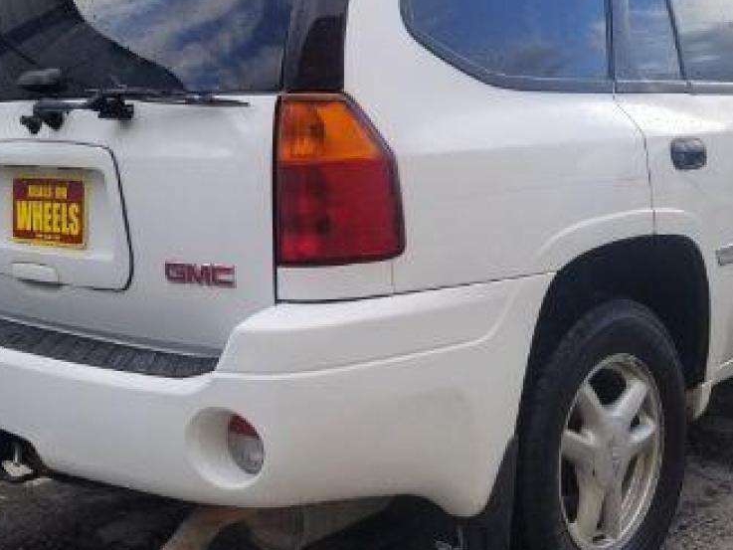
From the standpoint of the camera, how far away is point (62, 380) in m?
2.57

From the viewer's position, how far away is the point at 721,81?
3575 mm

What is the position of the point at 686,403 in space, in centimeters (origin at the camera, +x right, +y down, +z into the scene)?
(93, 37, 343)

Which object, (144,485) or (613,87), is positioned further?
(613,87)

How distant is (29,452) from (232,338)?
752 mm

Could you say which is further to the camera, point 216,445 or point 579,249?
point 579,249

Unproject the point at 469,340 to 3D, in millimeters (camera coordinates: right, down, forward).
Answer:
(224, 142, 2539)

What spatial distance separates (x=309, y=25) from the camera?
2.40m

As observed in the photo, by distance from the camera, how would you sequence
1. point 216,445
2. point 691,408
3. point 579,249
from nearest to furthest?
1. point 216,445
2. point 579,249
3. point 691,408

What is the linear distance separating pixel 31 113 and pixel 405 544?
1684 mm

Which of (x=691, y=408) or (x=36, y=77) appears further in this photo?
(x=691, y=408)

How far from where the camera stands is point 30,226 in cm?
287

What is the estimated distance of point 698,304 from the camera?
344 cm

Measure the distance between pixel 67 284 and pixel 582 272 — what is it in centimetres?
129

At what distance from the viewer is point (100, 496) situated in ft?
13.0

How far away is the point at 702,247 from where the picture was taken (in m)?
3.32

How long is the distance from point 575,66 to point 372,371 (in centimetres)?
110

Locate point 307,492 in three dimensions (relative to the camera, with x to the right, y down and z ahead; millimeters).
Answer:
(-121, 445, 2380)

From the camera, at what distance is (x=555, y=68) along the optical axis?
2.93 meters

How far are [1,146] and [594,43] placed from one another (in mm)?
1566

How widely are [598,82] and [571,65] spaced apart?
11 centimetres

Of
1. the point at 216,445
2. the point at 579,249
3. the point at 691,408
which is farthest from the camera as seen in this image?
the point at 691,408

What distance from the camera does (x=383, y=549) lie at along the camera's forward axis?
3483 mm
